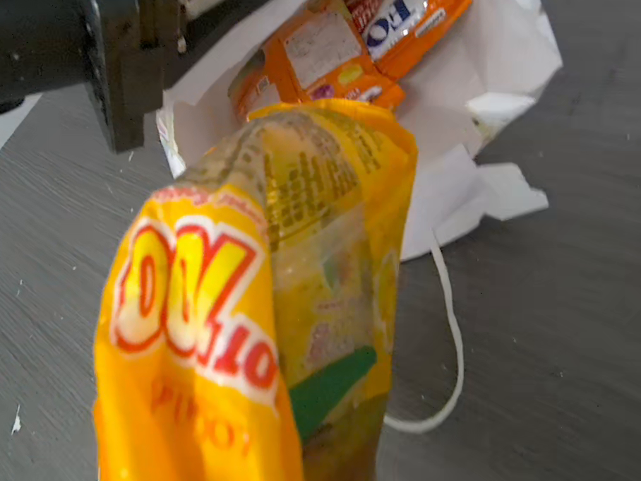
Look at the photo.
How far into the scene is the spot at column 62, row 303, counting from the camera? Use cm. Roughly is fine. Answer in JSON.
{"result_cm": 39}

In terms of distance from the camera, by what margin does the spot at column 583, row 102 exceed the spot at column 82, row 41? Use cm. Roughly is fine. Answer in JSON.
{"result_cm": 18}

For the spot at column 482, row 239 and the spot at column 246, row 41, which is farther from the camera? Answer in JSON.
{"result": "spot at column 482, row 239"}

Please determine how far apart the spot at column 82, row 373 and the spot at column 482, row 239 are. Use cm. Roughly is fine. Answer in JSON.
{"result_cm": 30}

